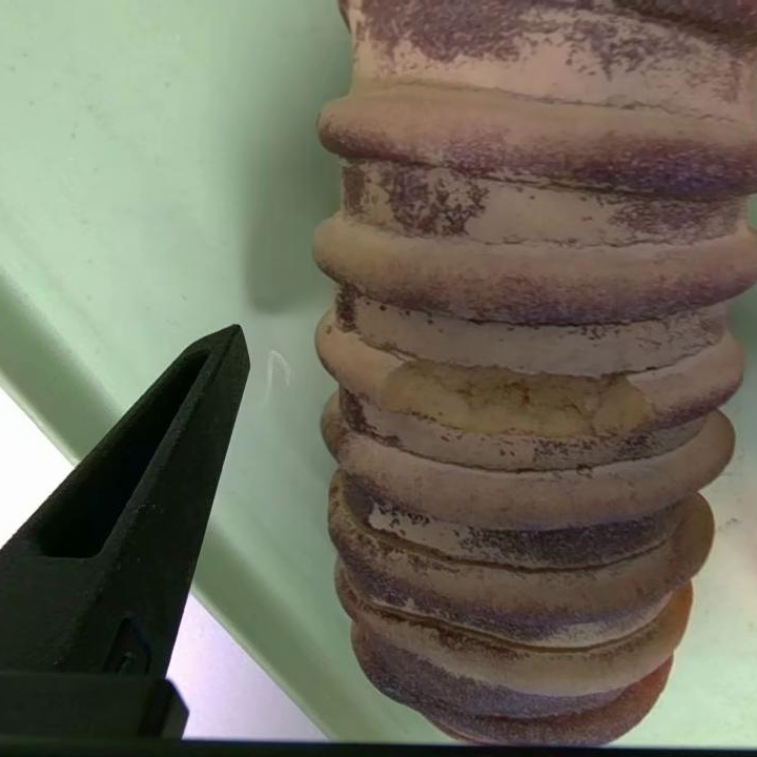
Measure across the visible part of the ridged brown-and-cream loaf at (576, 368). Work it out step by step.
True size ≈ 6.0 cm
Edges: (320, 358), (741, 376)
Size in pixels = √((741 - 320)² + (376 - 358)²) = 421 px
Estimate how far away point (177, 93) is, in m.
0.116
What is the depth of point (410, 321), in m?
0.090
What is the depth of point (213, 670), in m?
0.189
